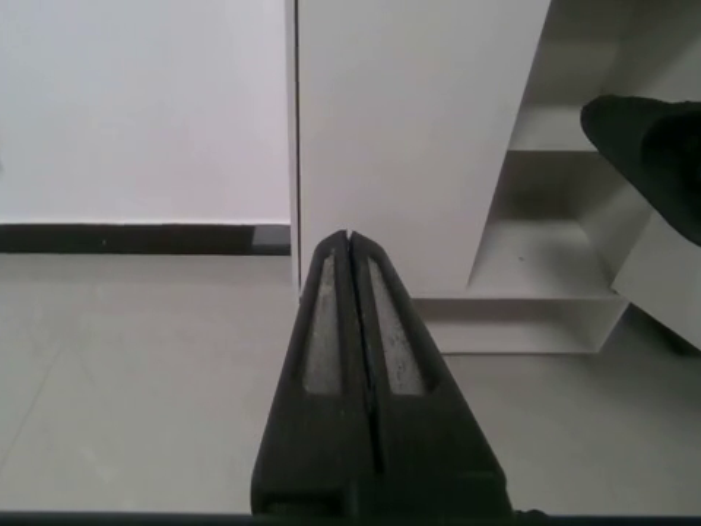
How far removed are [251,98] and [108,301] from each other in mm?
400

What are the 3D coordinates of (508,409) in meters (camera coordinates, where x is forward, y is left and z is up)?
(0.678, -0.219, -0.206)

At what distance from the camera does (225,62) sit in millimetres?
658

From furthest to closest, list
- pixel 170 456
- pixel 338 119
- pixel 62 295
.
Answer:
1. pixel 62 295
2. pixel 170 456
3. pixel 338 119

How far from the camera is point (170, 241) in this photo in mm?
819

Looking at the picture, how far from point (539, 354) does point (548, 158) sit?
30.8 centimetres

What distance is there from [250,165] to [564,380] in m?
0.581

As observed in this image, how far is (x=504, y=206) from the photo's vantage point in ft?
2.576

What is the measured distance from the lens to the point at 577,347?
2.488 ft

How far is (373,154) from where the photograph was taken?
1.630ft

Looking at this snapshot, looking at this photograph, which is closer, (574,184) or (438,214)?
(438,214)

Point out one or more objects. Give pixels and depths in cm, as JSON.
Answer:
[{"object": "black slippers", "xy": [698, 161], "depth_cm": 35.4}]

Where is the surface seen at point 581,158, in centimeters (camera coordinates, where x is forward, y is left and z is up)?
(75.5, -35.1, 16.0)

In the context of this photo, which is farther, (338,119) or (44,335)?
(44,335)

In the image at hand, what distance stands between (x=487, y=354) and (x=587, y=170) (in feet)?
1.026

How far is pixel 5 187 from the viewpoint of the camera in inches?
29.11

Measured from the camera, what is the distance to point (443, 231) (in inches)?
22.42

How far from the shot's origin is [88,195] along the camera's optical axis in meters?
0.761
